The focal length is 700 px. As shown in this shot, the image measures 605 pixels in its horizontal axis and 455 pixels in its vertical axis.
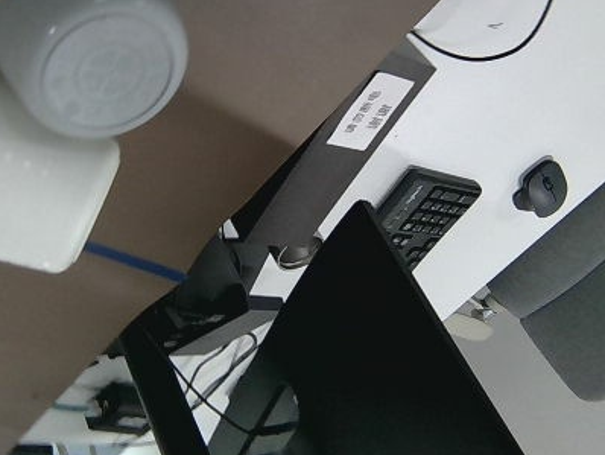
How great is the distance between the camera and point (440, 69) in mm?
709

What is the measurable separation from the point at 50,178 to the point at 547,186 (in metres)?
0.864

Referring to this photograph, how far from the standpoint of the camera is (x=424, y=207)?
862 mm

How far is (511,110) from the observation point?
2.744 feet

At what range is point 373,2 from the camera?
421 millimetres

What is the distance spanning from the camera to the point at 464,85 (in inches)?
29.72

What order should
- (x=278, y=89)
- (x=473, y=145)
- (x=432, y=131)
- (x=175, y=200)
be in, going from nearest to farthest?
(x=278, y=89)
(x=175, y=200)
(x=432, y=131)
(x=473, y=145)

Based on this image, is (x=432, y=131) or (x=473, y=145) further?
(x=473, y=145)

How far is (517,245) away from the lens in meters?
1.088

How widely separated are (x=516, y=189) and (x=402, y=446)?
20.36 inches

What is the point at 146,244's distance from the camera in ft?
1.636

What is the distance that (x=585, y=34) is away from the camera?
0.831 metres

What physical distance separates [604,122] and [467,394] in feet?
2.027

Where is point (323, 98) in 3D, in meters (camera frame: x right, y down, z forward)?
(0.014, -0.087, 0.467)

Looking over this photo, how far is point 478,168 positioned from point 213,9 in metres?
0.574

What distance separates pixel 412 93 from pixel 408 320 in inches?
7.81

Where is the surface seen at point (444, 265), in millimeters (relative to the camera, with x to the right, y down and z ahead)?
(200, 53, 1002)

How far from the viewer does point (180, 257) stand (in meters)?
0.532

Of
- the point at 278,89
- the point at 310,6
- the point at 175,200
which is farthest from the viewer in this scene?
the point at 175,200

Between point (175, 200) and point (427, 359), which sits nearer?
point (175, 200)

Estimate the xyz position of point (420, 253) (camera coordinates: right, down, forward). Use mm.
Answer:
(150, 32, 901)

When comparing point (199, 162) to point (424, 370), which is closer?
point (199, 162)

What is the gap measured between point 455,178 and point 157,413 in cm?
44.6
